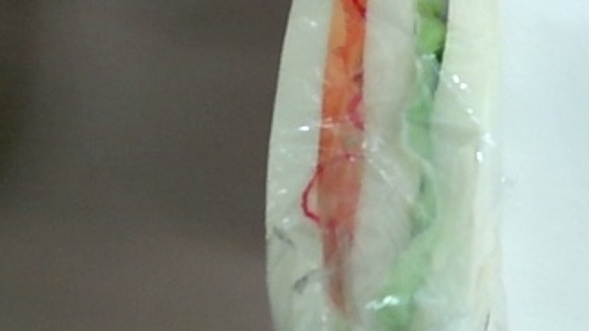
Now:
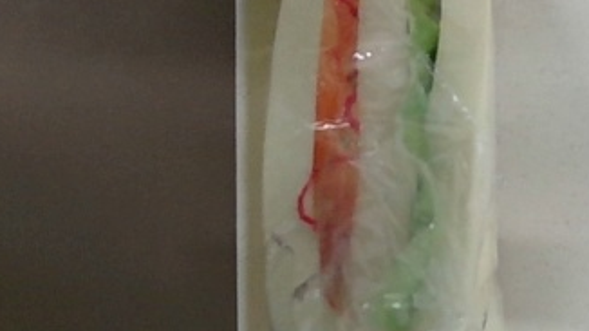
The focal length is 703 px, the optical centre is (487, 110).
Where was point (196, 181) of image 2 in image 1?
hidden
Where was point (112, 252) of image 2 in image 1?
hidden
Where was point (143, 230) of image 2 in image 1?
hidden
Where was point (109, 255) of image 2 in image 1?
hidden
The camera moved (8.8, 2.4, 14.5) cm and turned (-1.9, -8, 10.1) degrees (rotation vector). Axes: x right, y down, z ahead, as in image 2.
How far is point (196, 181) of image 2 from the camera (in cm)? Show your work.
Match in image 1: hidden, so can't triangulate
Depth ≈ 21.6 cm
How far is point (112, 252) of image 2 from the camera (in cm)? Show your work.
Match in image 1: hidden, so can't triangulate
Depth ≈ 22.3 cm
